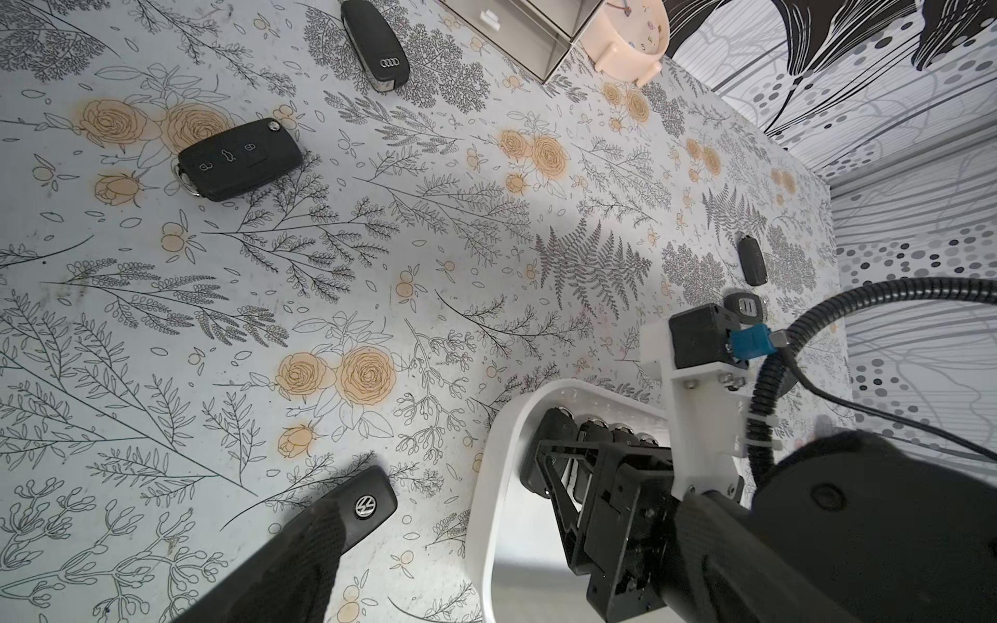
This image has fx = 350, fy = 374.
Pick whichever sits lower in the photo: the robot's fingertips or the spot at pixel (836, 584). The spot at pixel (836, 584).
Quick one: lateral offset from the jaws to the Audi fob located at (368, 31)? 0.105 m left.
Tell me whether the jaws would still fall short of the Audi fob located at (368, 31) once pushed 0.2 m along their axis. Yep.
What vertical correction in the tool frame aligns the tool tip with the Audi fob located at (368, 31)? 0.149 m up.
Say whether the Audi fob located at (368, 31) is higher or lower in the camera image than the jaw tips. Higher.
